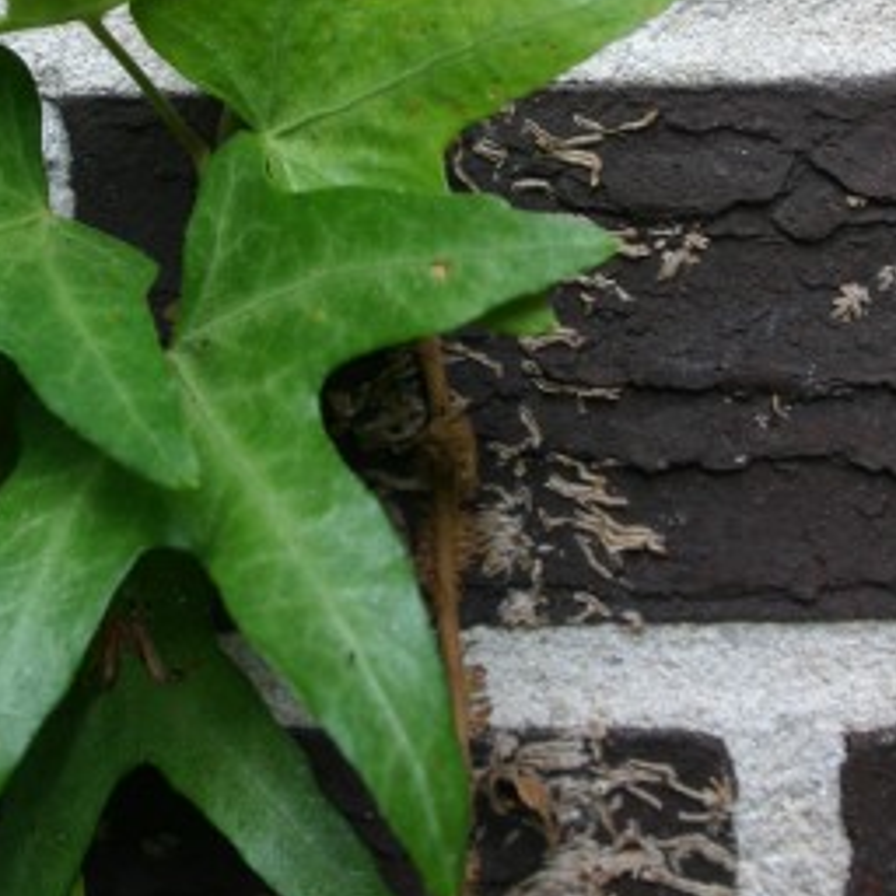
The ivy stem at pixel (152, 92) from the spot at pixel (670, 400), distance (cm)? No need to be exact.
Answer:
about 7 cm
The spot at pixel (726, 82) from the green ivy leaf at pixel (295, 474), distance (cm)? No need to be exact.
Answer:
about 7 cm
The spot at pixel (155, 603) from the spot at pixel (890, 197), distance (cm)? No need to be exact.
Answer:
about 9 cm
What's the camera depth reading for the ivy stem at pixel (152, 92) (cm)? No need to be exact.
Answer:
about 30 cm
Need depth of the green ivy leaf at pixel (295, 474) from the camera. [cm] No need to be exact.
Answer:
about 27 cm
Less than 39 cm between the lens and the spot at pixel (155, 603)? Return a boolean.
Answer:
true
What's the camera depth reading for the spot at pixel (890, 197) (cm)? No need to be exact.
Answer:
about 32 cm
Given 52 cm, is the spot at pixel (670, 400) nearer the camera than that? Return a boolean.
Answer:
true
